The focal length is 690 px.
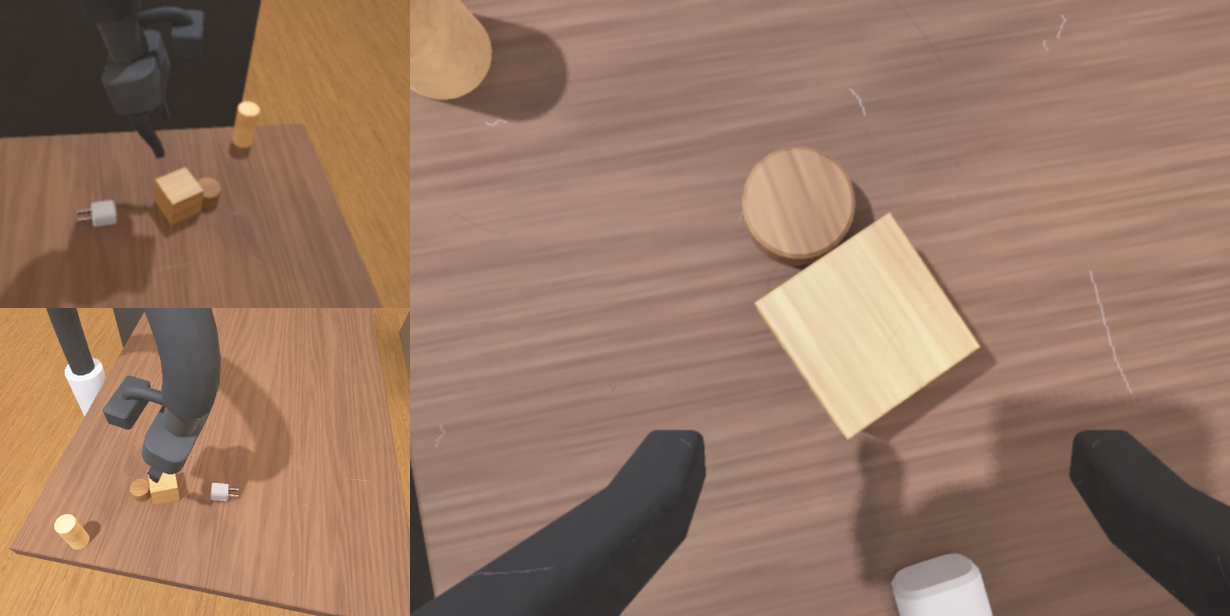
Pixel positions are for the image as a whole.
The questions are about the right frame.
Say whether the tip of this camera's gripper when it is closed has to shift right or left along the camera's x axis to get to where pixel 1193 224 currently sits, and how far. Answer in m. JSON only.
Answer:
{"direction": "right", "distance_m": 0.126}

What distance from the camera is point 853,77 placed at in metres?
0.247

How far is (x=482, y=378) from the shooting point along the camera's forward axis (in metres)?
0.232

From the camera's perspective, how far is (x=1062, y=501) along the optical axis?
0.247 meters

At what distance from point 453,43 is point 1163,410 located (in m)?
0.266

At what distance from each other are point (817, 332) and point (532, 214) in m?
0.112

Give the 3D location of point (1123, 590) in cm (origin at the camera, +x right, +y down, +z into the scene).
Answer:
(10.8, 10.0, 24.7)

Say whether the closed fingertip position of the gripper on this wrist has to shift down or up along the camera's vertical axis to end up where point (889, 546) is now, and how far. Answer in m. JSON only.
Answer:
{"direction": "down", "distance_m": 0.057}

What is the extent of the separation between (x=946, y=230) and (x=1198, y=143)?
101 millimetres

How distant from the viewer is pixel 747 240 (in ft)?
0.792

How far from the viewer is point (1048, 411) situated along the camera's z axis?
0.248m

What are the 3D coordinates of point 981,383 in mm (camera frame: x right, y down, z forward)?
(57, 27, 246)

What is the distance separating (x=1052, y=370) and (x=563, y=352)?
171 millimetres

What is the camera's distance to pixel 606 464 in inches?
9.23

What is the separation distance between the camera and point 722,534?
0.776 ft

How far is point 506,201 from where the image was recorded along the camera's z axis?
0.235 meters

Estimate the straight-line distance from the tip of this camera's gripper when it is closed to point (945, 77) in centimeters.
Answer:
17.5

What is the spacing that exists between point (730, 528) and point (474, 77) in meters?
0.173

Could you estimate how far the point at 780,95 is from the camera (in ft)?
0.802

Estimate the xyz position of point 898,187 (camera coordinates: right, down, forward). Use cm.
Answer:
(2.8, -4.3, 24.6)

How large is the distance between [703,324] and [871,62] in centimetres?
11.1

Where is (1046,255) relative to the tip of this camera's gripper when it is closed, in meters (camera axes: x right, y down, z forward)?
(0.071, -0.044, 0.134)
